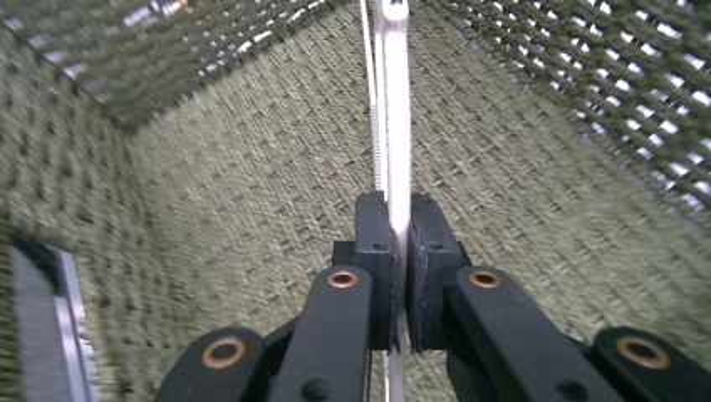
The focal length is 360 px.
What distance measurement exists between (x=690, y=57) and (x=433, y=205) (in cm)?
12.9

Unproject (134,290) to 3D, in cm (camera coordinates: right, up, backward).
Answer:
(-10.8, -4.5, -17.7)

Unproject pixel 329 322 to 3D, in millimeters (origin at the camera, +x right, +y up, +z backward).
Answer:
(-4, -20, -60)

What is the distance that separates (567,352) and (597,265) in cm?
15.6

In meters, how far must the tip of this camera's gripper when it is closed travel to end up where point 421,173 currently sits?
0.111

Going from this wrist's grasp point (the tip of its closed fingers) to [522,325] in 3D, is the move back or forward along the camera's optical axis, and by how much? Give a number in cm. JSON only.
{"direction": "back", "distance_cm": 5.4}

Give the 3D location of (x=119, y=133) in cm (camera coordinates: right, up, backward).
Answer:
(-17.3, 5.0, -26.6)

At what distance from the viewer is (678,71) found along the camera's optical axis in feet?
0.482

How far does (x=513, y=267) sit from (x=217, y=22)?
25.1 centimetres

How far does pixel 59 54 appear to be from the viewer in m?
0.222

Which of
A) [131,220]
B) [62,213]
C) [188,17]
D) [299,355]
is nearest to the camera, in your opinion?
[299,355]

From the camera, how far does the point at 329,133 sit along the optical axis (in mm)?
242

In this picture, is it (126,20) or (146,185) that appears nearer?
(126,20)

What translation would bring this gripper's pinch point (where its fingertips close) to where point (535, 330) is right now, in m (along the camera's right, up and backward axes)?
(0.018, -0.014, 0.055)

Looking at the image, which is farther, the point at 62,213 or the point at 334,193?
the point at 334,193

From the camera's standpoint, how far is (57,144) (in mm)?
184

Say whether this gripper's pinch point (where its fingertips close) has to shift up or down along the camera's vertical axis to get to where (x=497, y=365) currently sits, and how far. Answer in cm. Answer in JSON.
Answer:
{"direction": "down", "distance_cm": 1.8}

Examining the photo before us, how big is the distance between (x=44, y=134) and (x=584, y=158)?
0.284m

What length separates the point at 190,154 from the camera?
0.257 m

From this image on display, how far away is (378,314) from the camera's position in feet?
0.263

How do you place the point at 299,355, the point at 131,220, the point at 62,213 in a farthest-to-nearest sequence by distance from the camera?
1. the point at 131,220
2. the point at 62,213
3. the point at 299,355

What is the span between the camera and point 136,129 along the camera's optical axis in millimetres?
277

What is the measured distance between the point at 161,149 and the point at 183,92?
1.97 inches

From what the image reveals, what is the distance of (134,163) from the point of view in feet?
0.863

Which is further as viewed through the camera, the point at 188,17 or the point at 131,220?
the point at 188,17

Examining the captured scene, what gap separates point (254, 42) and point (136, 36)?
8.2cm

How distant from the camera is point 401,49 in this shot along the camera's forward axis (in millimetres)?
85
